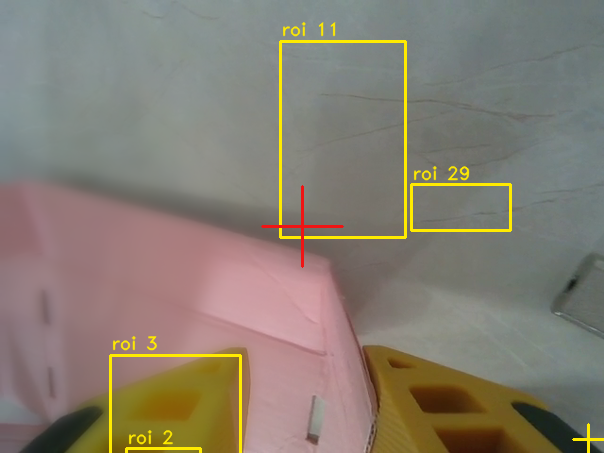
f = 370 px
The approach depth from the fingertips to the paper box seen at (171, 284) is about 0.056 m.
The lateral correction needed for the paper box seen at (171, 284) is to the left.
